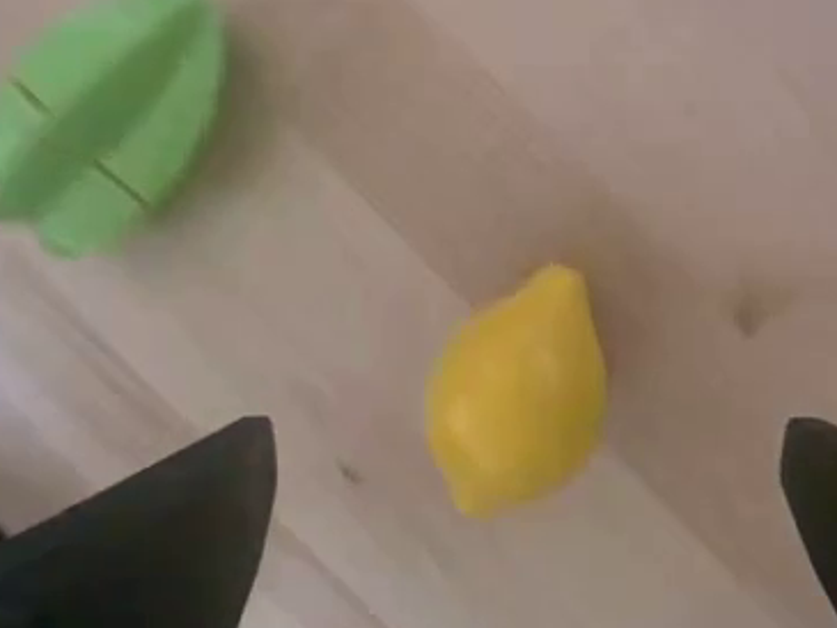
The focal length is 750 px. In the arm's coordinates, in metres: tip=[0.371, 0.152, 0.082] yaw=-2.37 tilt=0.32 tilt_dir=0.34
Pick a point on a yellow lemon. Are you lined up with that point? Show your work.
Yellow lemon: pixel (517, 383)
Going straight down, the gripper lands at: (622, 325)
Error right in the image ≈ -0.018 m
Error up in the image ≈ -0.006 m
Image right, in the arm's axes = (cos(yaw), sin(yaw)) = (cos(-2.37), sin(-2.37)) = (-0.717, -0.697)
Image up, in the arm's axes = (-sin(yaw), cos(yaw)) = (0.697, -0.717)
Move = error right · image right + error up · image up = -0.018 · (-0.717, -0.697) + (-0.006) · (0.697, -0.717) = (0.009, 0.017) m
Goal = tip + move = (0.371, 0.152) + (0.009, 0.017) = (0.380, 0.169) m
Length of the move = √(0.009² + 0.017²) = 0.019 m
Lined up (within 0.02 m)? 0.019 < 0.02, so yes
